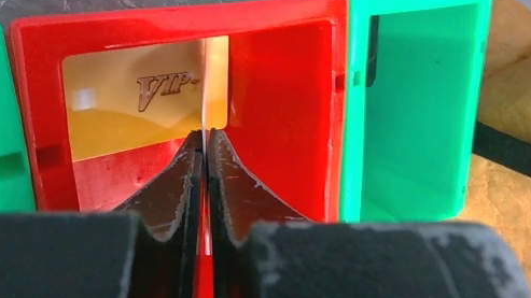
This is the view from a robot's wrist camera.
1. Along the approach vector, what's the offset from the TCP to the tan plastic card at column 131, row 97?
0.037 m
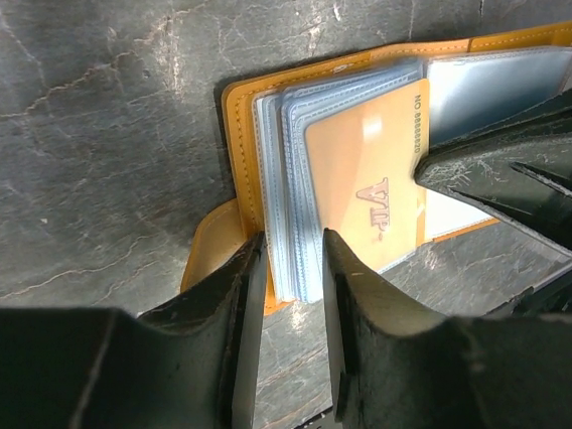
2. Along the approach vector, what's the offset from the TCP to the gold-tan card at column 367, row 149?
0.025 m
